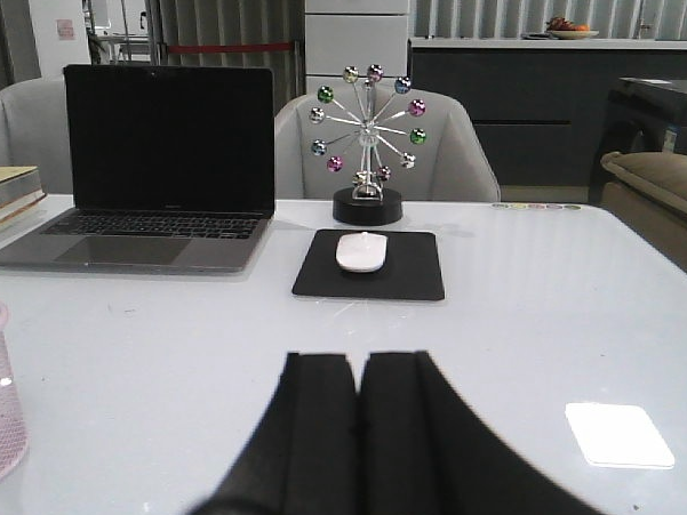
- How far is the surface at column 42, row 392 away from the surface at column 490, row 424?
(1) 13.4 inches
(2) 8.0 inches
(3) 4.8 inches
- 1
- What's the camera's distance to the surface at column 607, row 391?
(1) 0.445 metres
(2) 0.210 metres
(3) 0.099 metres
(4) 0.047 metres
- 1
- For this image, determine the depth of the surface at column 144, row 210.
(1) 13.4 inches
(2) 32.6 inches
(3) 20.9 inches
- 2
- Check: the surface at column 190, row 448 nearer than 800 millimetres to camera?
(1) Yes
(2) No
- 1
